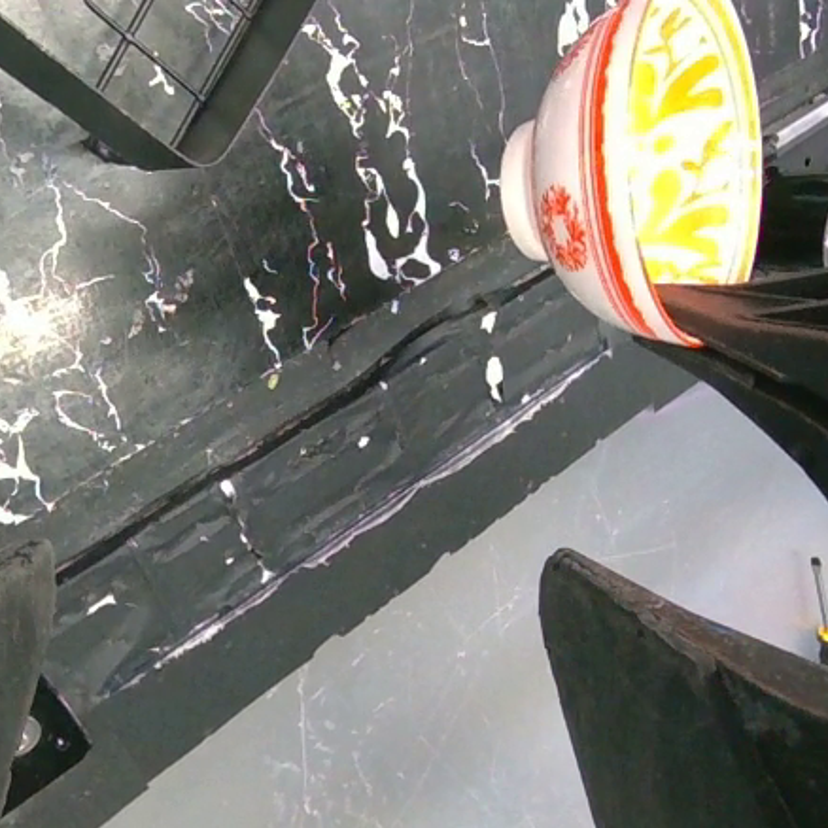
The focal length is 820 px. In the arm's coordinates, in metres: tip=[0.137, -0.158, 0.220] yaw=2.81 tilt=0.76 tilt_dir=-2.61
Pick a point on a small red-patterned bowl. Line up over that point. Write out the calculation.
Small red-patterned bowl: at (653, 99)
Going straight down, the gripper lands at: (15, 359)
Error right in the picture ≈ 0.166 m
Error up in the picture ≈ 0.091 m
Picture right, in the arm's axes = (cos(yaw), sin(yaw)) = (cos(2.81), sin(2.81)) = (-0.946, 0.326)
Picture up, in the arm's axes = (-sin(yaw), cos(yaw)) = (-0.326, -0.946)
Move = error right × picture right + error up × picture up = 0.166 × (-0.946, 0.326) + 0.091 × (-0.326, -0.946) = (-0.187, -0.032) m
Goal = tip + move = (0.137, -0.158) + (-0.187, -0.032) = (-0.050, -0.190) m
Length of the move = √((-0.187)² + (-0.032)²) = 0.190 m
Lined up to begin with (within 0.02 m)? 0.190 ≥ 0.02, so no
